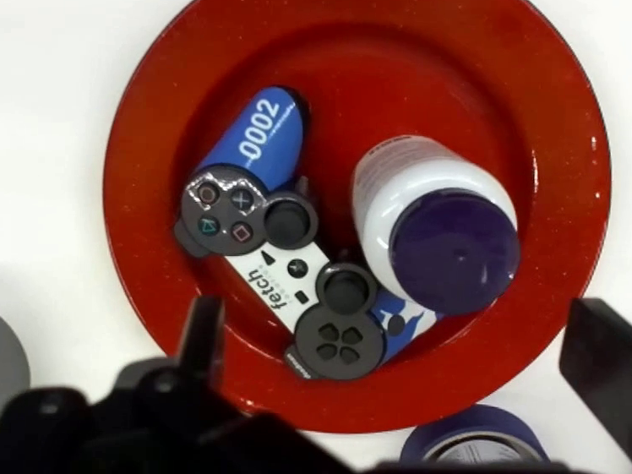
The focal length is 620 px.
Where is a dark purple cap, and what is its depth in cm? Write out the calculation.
Location: (455, 252)
Edge pixels: (398, 220), (508, 283)
Apparent span = √((508 - 398)² + (283 - 220)²) = 127 px
Real span ≈ 4.7 cm
Depth = focal length × real span / apparent span = 620 × 4.7 / 127 = 22.9 cm
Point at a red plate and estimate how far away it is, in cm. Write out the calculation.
Location: (414, 51)
Edge pixels: (104, 189), (608, 189)
Apparent span = 608 - 104 = 504 px
Real span ≈ 26.2 cm
Depth = focal length × real span / apparent span = 620 × 26.2 / 504 = 32.2 cm
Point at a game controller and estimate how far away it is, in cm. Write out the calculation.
Location: (249, 218)
Edge pixels: (219, 140), (368, 372)
Apparent span = √((368 - 219)² + (372 - 140)²) = 276 px
Real span ≈ 13.8 cm
Depth = focal length × real span / apparent span = 620 × 13.8 / 276 = 31.0 cm
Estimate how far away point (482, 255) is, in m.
0.227
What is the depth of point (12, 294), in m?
0.370
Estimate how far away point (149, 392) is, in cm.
10.9
